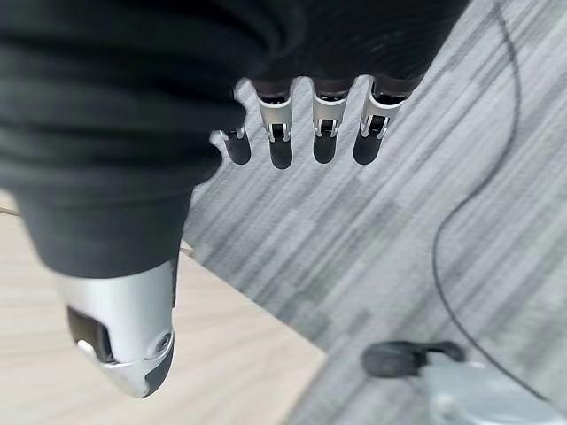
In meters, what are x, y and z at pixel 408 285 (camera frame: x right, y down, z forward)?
(0.283, 0.123, 0.570)

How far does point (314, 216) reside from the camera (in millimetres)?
664

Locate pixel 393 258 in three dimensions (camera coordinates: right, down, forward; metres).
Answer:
(0.261, 0.071, 0.590)

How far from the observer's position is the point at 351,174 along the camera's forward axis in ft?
2.146

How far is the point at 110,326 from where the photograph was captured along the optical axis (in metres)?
0.073

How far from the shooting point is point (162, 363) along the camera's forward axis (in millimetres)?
95

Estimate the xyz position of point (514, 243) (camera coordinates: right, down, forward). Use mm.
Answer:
(462, 34, 528)

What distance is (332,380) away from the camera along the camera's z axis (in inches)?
22.93

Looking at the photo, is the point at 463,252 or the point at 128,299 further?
the point at 463,252

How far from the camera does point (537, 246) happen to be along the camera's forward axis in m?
0.517

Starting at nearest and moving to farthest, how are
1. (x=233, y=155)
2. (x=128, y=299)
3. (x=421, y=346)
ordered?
(x=128, y=299)
(x=233, y=155)
(x=421, y=346)

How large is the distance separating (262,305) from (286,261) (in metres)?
0.118

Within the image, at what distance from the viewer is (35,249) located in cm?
6.5

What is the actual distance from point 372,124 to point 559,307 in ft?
1.991

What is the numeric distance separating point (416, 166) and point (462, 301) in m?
0.286

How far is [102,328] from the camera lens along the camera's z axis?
0.073 m

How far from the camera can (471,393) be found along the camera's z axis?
379mm

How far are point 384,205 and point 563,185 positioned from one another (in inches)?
12.43

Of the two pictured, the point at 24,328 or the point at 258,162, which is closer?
the point at 24,328

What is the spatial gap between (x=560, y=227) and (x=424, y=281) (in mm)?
255

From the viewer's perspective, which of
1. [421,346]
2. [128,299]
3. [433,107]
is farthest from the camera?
[433,107]

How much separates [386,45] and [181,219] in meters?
0.074

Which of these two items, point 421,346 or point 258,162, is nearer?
point 421,346
